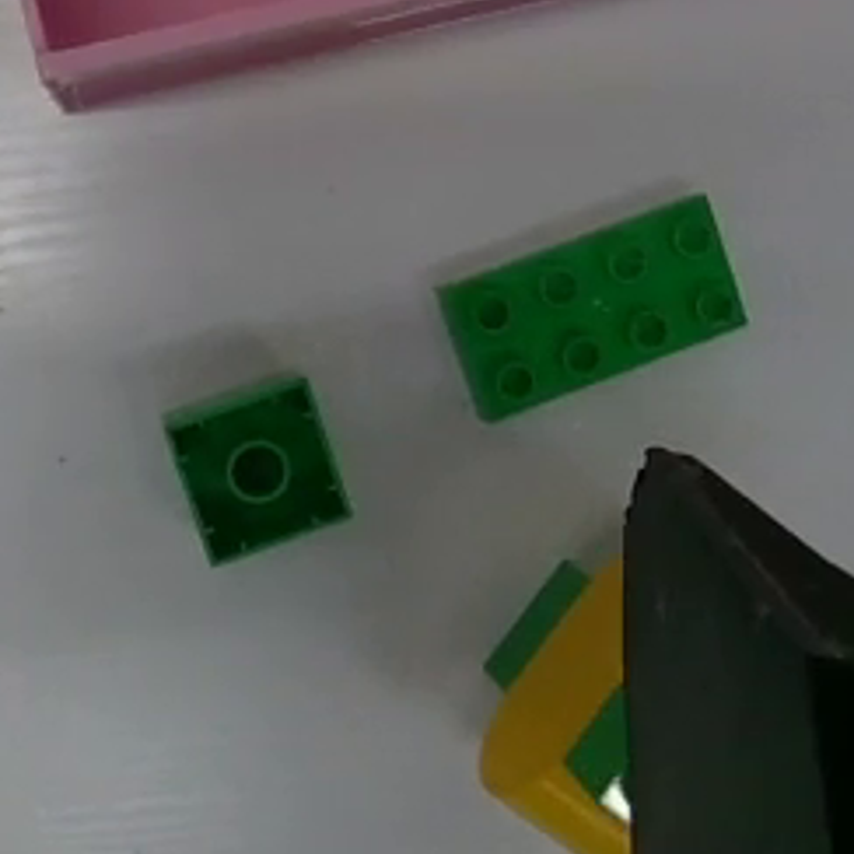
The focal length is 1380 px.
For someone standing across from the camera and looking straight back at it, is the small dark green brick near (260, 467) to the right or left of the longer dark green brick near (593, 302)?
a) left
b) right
b
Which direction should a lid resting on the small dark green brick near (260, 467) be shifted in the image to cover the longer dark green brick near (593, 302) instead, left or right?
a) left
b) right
b
